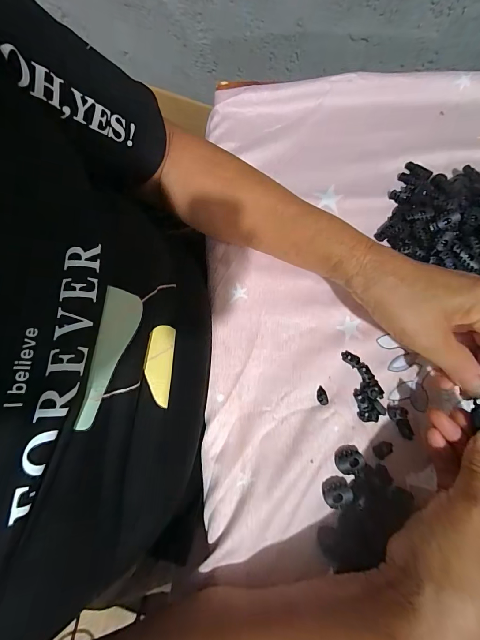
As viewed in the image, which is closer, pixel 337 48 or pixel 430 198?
pixel 430 198

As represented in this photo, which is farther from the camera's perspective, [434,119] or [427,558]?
[434,119]

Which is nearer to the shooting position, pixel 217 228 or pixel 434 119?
pixel 217 228

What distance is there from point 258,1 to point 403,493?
810 millimetres

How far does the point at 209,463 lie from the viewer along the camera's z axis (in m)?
0.292

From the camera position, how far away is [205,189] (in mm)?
274

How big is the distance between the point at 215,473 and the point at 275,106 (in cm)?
40.0

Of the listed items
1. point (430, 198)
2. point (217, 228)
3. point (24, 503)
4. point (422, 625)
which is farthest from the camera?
point (430, 198)

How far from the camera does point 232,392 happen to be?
29.7 centimetres

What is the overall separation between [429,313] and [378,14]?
0.703m

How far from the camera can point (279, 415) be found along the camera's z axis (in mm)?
295

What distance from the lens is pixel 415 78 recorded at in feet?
1.186

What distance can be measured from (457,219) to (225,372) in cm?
27.7

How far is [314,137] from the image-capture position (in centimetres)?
35.9

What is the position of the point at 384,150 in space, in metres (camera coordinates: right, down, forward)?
(0.174, -0.209, 0.353)

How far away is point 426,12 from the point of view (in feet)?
1.732

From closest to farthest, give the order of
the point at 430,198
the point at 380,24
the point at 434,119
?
the point at 430,198 < the point at 434,119 < the point at 380,24

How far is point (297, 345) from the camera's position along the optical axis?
31.1cm

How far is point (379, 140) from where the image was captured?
0.354m

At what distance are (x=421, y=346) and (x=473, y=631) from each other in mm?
143

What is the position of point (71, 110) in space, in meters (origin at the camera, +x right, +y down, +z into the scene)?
(-0.107, -0.135, 0.178)

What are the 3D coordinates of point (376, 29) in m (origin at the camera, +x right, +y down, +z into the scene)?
(0.287, -0.611, 0.565)

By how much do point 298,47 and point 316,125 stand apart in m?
0.453
